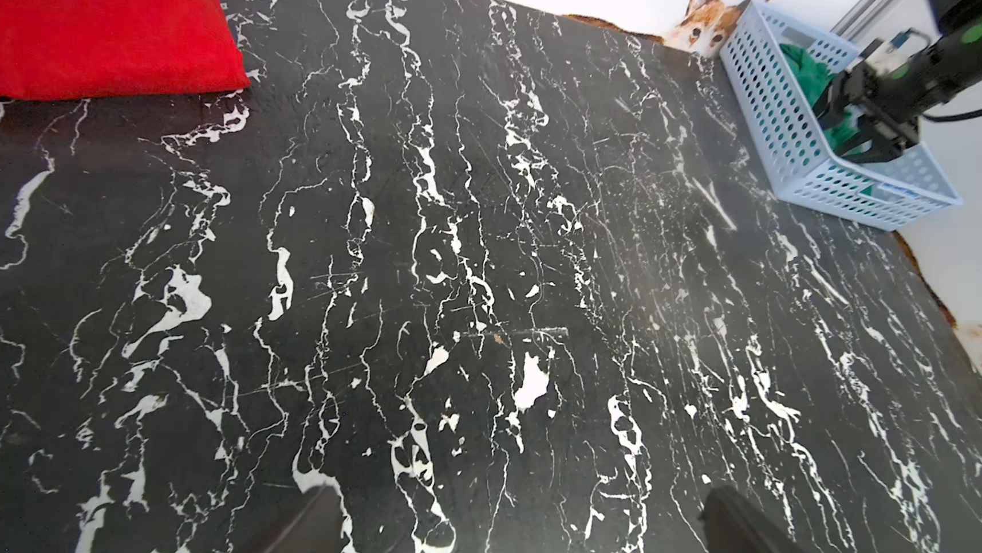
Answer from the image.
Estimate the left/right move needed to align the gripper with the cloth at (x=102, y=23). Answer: Left 0.286 metres.
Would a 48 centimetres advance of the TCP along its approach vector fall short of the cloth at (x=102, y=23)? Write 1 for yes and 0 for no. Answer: 0
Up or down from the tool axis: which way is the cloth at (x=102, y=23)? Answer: Up.
